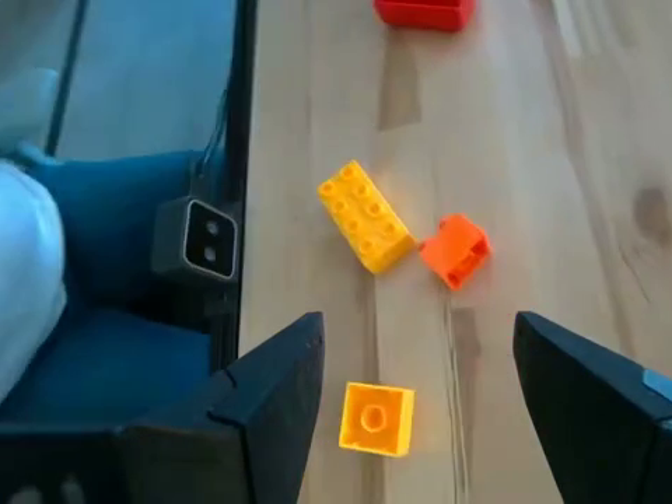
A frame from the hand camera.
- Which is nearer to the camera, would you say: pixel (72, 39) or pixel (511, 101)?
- Pixel (511, 101)
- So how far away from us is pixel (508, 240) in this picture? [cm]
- Approximately 24.9 cm
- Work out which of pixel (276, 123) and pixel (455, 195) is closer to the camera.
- Pixel (455, 195)
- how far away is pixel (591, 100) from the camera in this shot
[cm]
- Approximately 25.5 cm
